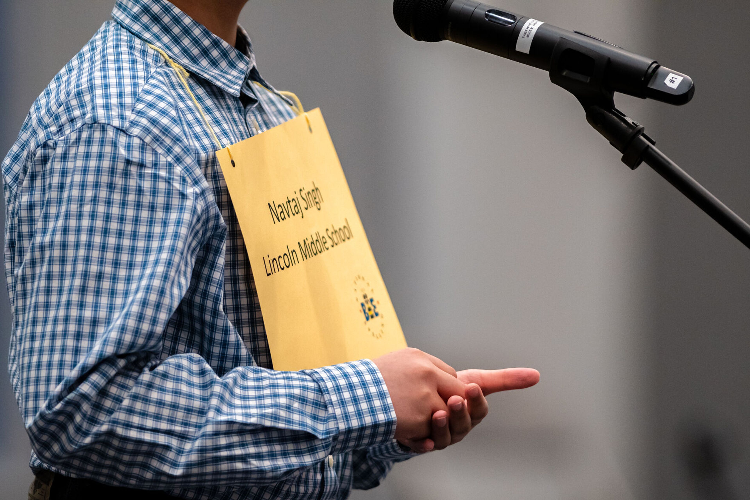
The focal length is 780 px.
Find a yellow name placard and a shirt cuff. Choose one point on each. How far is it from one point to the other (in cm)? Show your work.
Yellow name placard: pixel (308, 248), depth ≈ 80.2 cm
Shirt cuff: pixel (357, 404), depth ≈ 67.4 cm
Gap across the image ≈ 14.6 cm
Depth gap = 80.2 - 67.4 = 12.8 cm
Total distance = √(gap across the image² + depth gap²) = √(14.6² + 12.8²) = 19.4 cm
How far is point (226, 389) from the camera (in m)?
0.656
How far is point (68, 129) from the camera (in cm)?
65.7
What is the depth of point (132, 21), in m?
0.764
